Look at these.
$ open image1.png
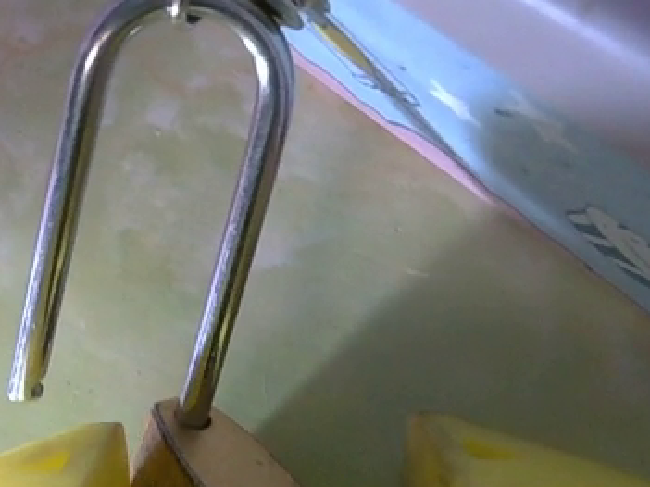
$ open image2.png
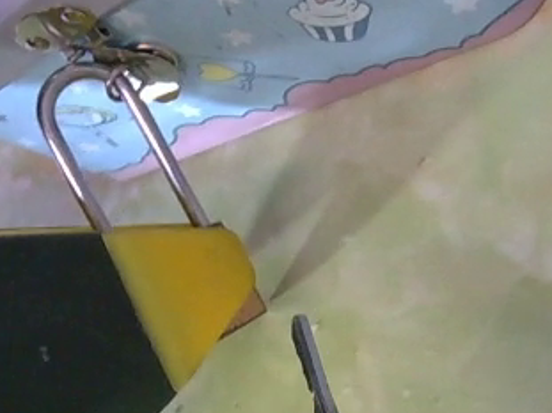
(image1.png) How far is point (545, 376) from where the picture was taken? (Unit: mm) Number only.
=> 99
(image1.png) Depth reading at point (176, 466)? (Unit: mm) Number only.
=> 86
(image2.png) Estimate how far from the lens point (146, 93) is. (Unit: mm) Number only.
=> 180
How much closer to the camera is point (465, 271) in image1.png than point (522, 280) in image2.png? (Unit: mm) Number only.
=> 24
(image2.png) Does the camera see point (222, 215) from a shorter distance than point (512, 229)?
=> no
